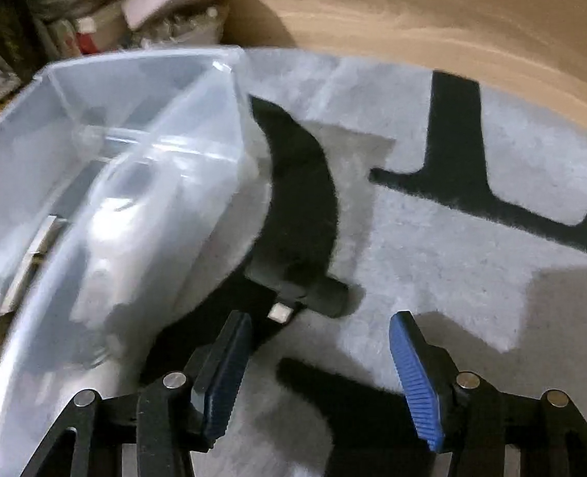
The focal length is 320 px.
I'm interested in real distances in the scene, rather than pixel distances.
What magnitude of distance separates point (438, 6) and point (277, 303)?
0.280 metres

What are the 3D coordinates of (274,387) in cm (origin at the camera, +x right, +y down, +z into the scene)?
(-0.8, 5.9, 11.6)

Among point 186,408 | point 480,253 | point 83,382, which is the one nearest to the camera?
point 186,408

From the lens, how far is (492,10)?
0.184 m

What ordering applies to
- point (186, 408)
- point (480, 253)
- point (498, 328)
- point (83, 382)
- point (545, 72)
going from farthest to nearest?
1. point (545, 72)
2. point (480, 253)
3. point (498, 328)
4. point (83, 382)
5. point (186, 408)

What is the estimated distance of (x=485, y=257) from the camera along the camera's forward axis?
5.49 inches

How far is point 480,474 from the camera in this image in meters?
0.042

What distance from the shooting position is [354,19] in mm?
247

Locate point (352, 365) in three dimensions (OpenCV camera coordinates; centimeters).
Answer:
(2.3, 5.1, 11.9)

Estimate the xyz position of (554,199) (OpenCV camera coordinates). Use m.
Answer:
(0.169, -0.026, 0.154)

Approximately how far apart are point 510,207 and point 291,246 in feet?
0.425

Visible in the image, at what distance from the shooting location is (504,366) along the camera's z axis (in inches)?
4.30

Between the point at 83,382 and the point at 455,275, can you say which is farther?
the point at 455,275

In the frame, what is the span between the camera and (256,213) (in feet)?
0.534

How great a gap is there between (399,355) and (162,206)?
0.112 meters

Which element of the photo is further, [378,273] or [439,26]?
[439,26]

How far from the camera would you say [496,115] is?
0.630ft

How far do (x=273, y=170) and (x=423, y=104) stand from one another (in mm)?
123

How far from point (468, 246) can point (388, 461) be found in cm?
10.9

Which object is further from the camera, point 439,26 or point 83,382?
point 439,26

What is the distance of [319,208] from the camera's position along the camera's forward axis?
162 millimetres

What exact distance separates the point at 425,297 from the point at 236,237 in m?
0.094

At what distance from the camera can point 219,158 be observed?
0.515ft
